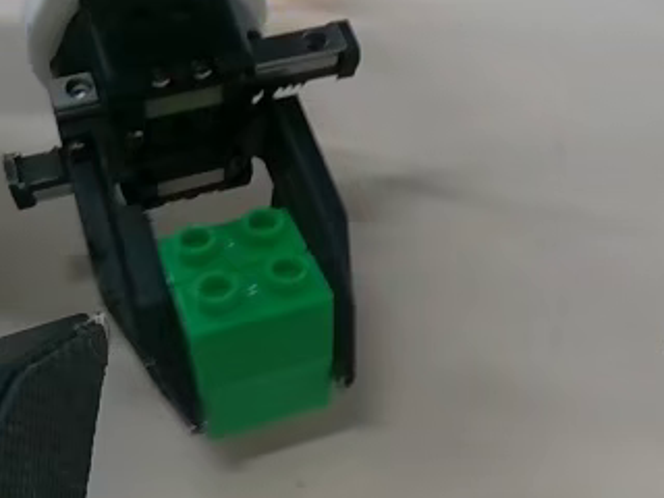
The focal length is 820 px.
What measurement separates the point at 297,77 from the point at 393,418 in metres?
0.089

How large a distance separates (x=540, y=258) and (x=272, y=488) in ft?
0.366

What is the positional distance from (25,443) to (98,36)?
135 millimetres

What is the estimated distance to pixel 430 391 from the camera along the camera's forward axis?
0.214 m

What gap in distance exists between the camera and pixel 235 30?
0.197m

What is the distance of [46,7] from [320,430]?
0.123m

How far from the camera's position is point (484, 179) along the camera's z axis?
0.917 ft

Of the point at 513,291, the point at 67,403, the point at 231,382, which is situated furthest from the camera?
the point at 513,291

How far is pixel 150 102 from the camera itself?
189 millimetres

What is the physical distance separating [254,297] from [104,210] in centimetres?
4.7

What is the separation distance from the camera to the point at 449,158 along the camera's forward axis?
0.940 ft

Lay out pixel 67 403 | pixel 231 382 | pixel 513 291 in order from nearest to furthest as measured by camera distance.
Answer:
pixel 67 403, pixel 231 382, pixel 513 291

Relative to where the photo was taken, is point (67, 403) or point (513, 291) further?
point (513, 291)

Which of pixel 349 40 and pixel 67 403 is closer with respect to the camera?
pixel 67 403

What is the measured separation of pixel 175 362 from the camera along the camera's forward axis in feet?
0.602

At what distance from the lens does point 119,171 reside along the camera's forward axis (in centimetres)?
20.1

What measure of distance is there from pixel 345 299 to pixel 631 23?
0.797 ft

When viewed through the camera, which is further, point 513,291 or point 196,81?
point 513,291

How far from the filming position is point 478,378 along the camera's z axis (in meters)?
0.217

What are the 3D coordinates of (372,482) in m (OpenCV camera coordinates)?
(0.010, 0.055, 0.194)

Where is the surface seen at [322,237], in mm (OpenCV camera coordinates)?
(-2, -3, 203)

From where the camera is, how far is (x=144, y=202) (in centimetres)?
21.2

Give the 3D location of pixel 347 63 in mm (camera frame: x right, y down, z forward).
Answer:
(4, -48, 211)
